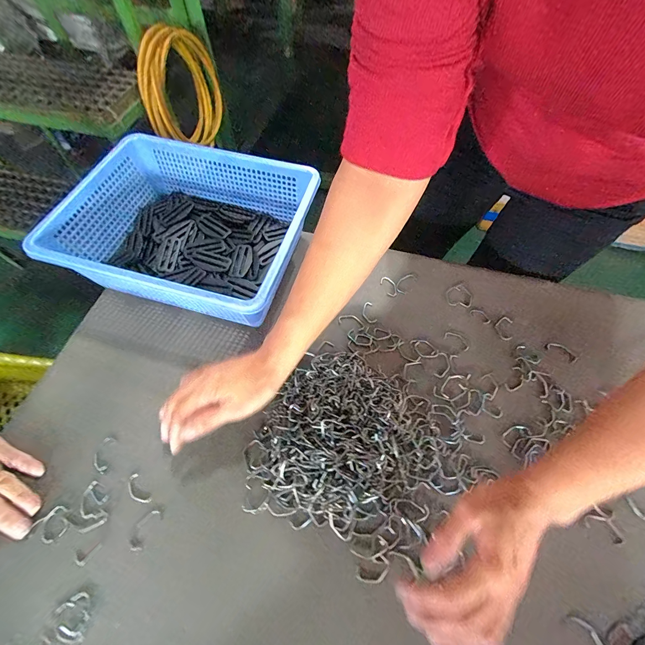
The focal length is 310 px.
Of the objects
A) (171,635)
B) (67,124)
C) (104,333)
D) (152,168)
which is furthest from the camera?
(67,124)

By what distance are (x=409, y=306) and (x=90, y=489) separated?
1.436 feet

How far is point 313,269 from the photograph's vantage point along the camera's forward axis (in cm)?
30.4

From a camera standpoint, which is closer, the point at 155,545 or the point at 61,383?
the point at 155,545

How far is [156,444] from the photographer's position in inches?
13.92

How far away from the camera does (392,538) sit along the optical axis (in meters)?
0.312

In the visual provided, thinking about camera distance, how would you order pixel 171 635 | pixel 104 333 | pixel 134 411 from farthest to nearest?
1. pixel 104 333
2. pixel 134 411
3. pixel 171 635

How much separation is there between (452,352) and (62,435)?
1.568 feet

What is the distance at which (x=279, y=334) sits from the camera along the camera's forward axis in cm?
31.5

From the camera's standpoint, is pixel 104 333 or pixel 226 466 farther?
pixel 104 333

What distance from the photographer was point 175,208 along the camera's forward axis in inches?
19.92

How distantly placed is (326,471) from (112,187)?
0.487m

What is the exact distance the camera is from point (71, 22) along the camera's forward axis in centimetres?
140.3

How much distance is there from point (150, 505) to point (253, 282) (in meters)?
0.289

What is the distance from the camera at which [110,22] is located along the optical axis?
1646 mm

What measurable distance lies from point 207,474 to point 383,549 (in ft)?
0.651

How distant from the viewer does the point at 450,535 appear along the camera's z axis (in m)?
0.249

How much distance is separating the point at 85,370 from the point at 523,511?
492 millimetres

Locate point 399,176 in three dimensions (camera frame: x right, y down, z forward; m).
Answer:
(0.068, -0.129, 0.276)

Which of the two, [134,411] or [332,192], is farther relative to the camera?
[134,411]

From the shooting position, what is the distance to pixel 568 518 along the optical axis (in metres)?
0.255

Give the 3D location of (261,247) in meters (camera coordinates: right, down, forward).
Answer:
(-0.092, -0.114, 0.474)

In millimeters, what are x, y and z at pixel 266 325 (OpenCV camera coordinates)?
(-76, 4, 423)
